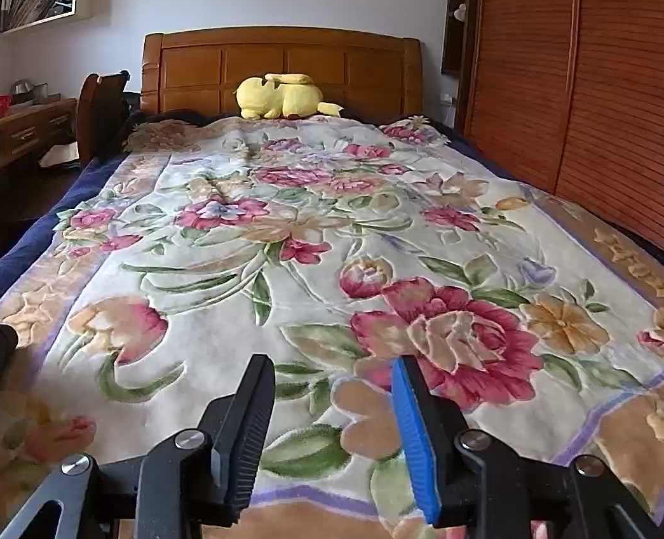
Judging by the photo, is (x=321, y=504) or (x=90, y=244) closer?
(x=321, y=504)

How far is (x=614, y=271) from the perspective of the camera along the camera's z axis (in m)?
0.61

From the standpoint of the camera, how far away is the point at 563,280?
2.031 ft

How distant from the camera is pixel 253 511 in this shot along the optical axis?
0.843ft

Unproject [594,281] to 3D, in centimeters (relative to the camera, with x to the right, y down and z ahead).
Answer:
(47.7, 2.1, 59.9)

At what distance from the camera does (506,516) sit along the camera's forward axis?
60 mm

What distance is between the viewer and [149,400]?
0.35 m

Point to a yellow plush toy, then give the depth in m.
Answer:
(281, 94), 1.501 m

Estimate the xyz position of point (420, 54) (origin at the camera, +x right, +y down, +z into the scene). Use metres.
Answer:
(0.451, -1.101, 1.765)

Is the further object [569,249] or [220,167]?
[220,167]

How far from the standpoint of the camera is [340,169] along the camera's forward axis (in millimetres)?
1130

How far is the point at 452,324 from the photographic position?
49.9 cm

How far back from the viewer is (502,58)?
4.197ft

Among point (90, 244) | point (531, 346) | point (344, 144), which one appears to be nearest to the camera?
point (531, 346)

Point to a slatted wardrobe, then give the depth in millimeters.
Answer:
[630, 54], 687 millimeters

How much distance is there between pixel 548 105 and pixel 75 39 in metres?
2.11

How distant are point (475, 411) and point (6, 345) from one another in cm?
55.1

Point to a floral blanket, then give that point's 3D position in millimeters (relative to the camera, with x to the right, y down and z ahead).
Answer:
(318, 250), at (-23, -32, 666)

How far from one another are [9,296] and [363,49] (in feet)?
5.89

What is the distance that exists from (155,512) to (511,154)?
59.73 inches
